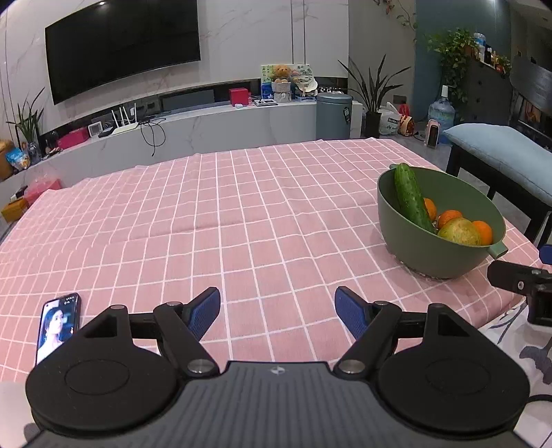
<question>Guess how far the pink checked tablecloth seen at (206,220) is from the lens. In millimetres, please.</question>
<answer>Roughly 401 mm.</answer>
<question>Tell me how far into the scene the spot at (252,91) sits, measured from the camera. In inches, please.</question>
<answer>Approximately 70.5 in.</answer>
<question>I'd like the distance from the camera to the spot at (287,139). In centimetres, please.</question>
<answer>The camera is 181.3 cm from the spot at (287,139).</answer>
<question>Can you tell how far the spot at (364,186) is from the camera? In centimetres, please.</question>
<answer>Roughly 47.9 cm from the viewpoint.</answer>
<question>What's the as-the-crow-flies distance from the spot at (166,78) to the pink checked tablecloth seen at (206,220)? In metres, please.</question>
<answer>Approximately 1.725 m.</answer>
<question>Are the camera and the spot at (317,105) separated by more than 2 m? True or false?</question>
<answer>False.</answer>
